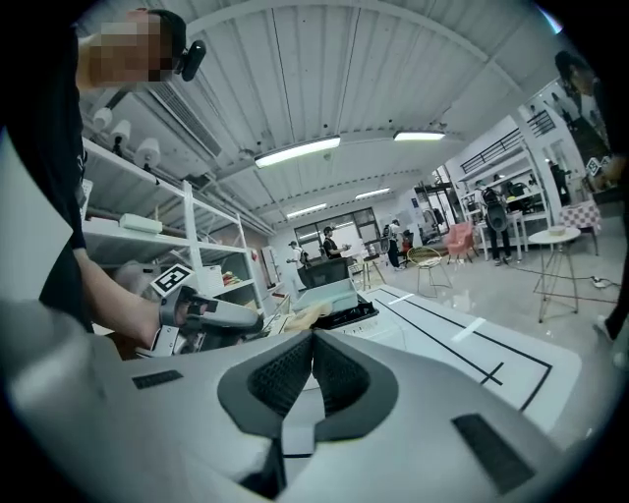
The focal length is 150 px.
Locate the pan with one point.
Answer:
(329, 294)

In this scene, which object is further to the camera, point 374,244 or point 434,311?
point 374,244

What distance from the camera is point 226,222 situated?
175.5 cm

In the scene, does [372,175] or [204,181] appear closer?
[204,181]

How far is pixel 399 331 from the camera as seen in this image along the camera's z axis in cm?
21.6

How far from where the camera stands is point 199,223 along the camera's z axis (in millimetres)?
1415

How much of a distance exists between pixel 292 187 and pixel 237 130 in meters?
2.065

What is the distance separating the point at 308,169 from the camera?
2.925 metres

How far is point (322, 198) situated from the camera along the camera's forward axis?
429.0cm

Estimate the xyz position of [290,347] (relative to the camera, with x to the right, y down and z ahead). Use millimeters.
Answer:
(-14, 56, 81)

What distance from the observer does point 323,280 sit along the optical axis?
5.742 ft

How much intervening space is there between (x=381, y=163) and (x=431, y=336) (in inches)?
164.67

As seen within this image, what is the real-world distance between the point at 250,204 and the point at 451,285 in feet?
15.068

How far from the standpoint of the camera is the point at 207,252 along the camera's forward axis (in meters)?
1.297

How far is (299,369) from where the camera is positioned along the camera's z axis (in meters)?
0.086

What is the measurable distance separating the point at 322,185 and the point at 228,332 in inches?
164.03

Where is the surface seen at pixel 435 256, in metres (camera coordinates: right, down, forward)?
(1.935, 0.024, 1.984)
